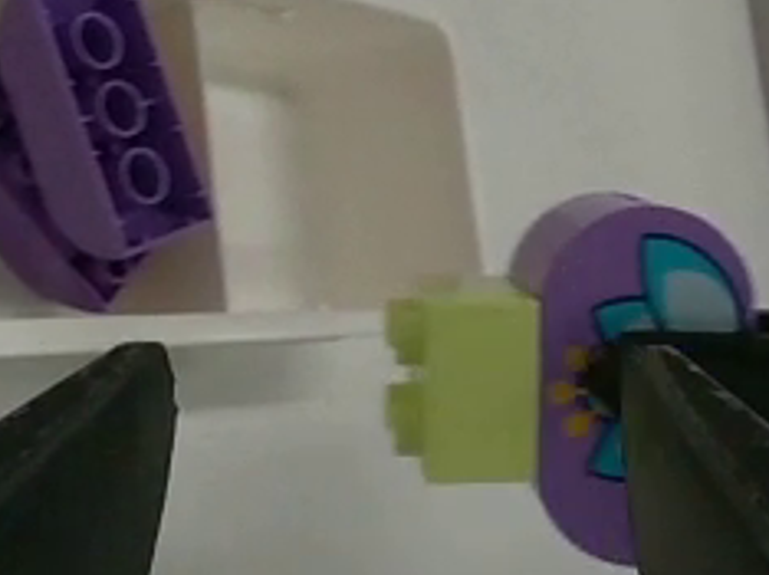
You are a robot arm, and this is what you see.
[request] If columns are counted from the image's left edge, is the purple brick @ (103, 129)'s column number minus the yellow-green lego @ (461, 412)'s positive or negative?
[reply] negative
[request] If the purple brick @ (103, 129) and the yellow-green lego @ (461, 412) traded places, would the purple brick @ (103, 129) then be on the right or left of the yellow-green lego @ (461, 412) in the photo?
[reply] right
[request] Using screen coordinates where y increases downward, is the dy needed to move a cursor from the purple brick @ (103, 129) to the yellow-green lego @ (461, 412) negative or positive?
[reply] positive
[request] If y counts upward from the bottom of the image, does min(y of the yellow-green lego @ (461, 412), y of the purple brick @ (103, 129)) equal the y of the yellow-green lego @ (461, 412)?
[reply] yes
